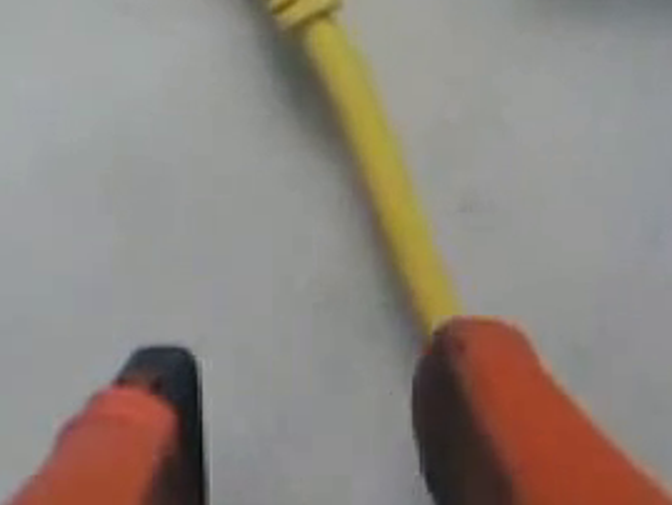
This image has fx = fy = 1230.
In this image, the depth of the surface at (128, 23) is roughly sixteen centimetres.
The camera sees the surface at (403, 496) at a depth of sixteen centimetres.
Between the surface at (126, 223) and the surface at (475, 143), the distance is five centimetres.
The distance between the lens and the surface at (475, 143) is sixteen centimetres.
In this image, the depth of the surface at (181, 183) is roughly sixteen centimetres.
Measured point to point, the surface at (201, 23) and the surface at (403, 496) are seven centimetres apart.
The picture puts the surface at (213, 233) at a depth of sixteen centimetres.
The real-world distance between the surface at (128, 23) and the surface at (181, 183) is approximately two centimetres.
